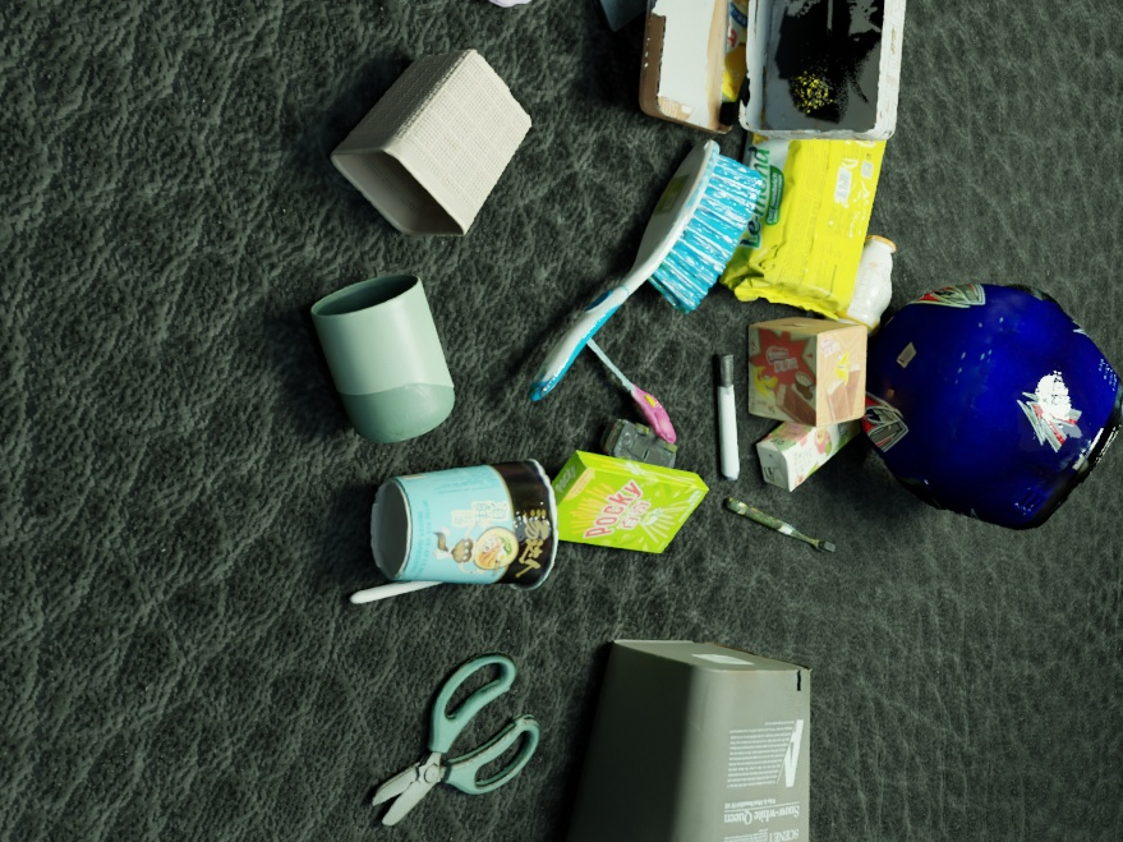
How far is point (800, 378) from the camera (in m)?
1.145
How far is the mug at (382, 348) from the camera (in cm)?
87.9
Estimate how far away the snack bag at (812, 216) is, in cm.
117.2
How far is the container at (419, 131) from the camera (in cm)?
86.8
